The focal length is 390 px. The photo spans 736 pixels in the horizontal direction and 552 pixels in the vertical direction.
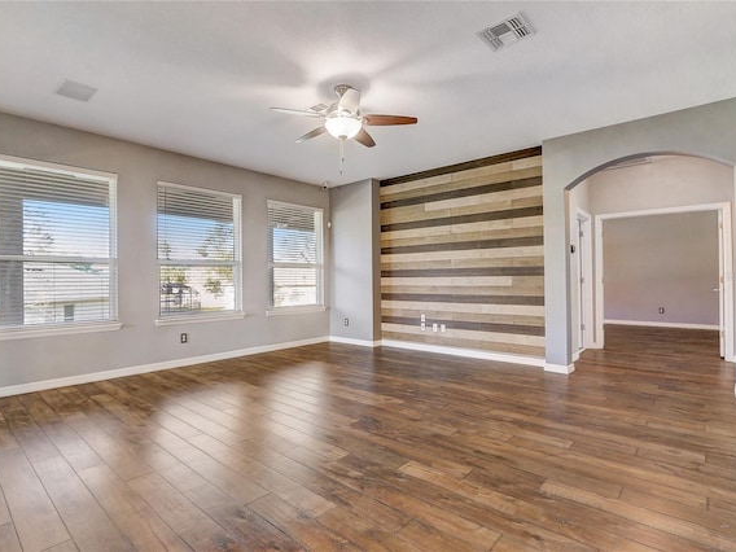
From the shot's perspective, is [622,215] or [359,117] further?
[622,215]

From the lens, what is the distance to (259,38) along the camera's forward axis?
2556 millimetres

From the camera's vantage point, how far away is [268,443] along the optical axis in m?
2.58

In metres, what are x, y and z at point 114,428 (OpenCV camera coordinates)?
(-1.89, 1.14, 2.84)

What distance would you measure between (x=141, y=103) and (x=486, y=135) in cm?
352

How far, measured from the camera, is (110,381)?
4.14 metres

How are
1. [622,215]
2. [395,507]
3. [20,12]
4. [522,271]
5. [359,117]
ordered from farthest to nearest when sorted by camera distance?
1. [622,215]
2. [522,271]
3. [359,117]
4. [20,12]
5. [395,507]

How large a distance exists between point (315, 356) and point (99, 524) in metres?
3.71

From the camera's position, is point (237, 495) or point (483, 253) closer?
point (237, 495)

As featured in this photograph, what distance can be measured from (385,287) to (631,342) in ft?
13.6

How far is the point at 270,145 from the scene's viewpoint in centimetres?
463

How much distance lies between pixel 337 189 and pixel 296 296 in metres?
1.99

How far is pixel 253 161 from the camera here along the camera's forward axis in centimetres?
523

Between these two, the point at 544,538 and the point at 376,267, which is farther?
the point at 376,267

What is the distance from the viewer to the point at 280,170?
18.6 feet

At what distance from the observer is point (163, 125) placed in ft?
13.0

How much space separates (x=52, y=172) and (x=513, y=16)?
4.46 meters

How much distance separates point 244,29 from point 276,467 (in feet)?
8.95

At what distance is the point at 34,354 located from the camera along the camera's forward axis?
376cm

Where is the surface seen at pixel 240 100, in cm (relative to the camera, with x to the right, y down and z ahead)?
(-115, -158, 344)

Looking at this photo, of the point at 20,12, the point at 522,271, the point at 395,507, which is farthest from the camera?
the point at 522,271

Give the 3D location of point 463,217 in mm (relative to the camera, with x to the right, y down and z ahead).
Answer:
(1330, -830, 5485)

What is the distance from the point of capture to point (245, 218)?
5573 millimetres
